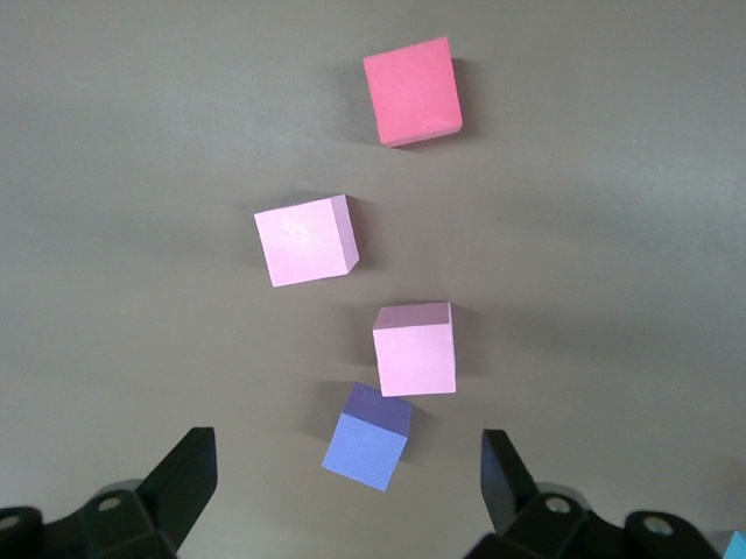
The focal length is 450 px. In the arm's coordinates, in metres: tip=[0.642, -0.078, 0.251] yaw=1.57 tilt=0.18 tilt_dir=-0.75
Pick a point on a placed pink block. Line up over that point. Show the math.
Placed pink block: pixel (413, 334)
Going straight down, the gripper lands at: (398, 292)
Error right in the picture ≈ 0.015 m
Error up in the picture ≈ -0.020 m
Picture right, in the arm's axes = (cos(yaw), sin(yaw)) = (cos(1.57), sin(1.57)) = (0.001, 1.000)
Picture up, in the arm's axes = (-sin(yaw), cos(yaw)) = (-1.000, 0.001)
Move = error right · picture right + error up · picture up = 0.015 · (0.001, 1.000) + (-0.020) · (-1.000, 0.001) = (0.020, 0.015) m
Target = tip + move = (0.642, -0.078) + (0.020, 0.015) = (0.662, -0.063) m
Length of the move = √(0.020² + 0.015²) = 0.025 m
Lined up to begin with (within 0.02 m)? 0.025 ≥ 0.02, so no
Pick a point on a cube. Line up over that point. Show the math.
Cube: pixel (371, 433)
Going straight down, the gripper lands at: (398, 292)
Error right in the picture ≈ -0.021 m
Error up in the picture ≈ -0.112 m
Picture right, in the arm's axes = (cos(yaw), sin(yaw)) = (cos(1.57), sin(1.57)) = (0.001, 1.000)
Picture up, in the arm's axes = (-sin(yaw), cos(yaw)) = (-1.000, 0.001)
Move = error right · picture right + error up · picture up = -0.021 · (0.001, 1.000) + (-0.112) · (-1.000, 0.001) = (0.112, -0.021) m
Target = tip + move = (0.642, -0.078) + (0.112, -0.021) = (0.754, -0.099) m
Length of the move = √(0.112² + (-0.021)²) = 0.114 m
Lined up to begin with (within 0.02 m)? 0.114 ≥ 0.02, so no
